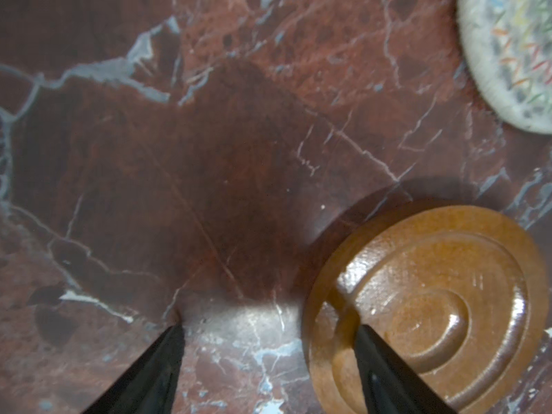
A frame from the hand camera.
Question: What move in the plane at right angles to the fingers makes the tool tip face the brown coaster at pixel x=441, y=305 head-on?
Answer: right 7.7 centimeters / up 0.5 centimeters

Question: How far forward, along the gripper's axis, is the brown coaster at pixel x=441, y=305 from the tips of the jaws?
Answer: 1.1 centimeters

